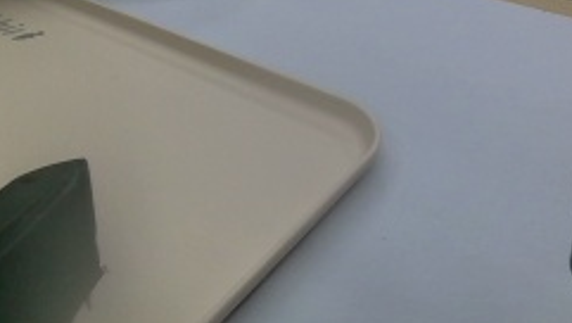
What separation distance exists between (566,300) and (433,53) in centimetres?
19.1

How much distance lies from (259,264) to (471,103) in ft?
0.56

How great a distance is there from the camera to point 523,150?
25.9 cm

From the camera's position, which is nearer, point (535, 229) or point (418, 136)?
point (535, 229)

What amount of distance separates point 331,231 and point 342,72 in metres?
0.13

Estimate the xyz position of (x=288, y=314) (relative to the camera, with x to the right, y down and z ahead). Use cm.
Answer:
(0.1, 5.5, 18.6)

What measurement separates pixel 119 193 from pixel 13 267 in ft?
0.54

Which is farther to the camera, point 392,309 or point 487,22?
point 487,22

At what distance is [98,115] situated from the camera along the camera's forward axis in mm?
273

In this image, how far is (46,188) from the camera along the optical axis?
0.08 m

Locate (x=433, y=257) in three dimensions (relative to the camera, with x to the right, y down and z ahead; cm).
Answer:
(5.9, 3.8, 20.7)

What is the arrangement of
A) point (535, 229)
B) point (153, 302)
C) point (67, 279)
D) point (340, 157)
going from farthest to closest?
point (340, 157) > point (535, 229) > point (153, 302) > point (67, 279)

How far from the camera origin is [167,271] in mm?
197

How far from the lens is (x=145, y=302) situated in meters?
0.19

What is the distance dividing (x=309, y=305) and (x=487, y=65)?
0.21 meters

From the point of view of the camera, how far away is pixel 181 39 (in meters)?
0.32

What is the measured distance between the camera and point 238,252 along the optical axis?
0.668 ft

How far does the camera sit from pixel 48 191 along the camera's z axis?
0.252 ft

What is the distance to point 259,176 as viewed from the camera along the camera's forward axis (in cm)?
23.7

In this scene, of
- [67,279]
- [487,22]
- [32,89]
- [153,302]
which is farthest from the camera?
[487,22]

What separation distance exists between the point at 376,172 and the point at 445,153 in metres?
0.04

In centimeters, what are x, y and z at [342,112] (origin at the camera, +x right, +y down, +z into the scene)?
(3.0, -2.5, 26.7)

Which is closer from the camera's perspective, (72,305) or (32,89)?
(72,305)
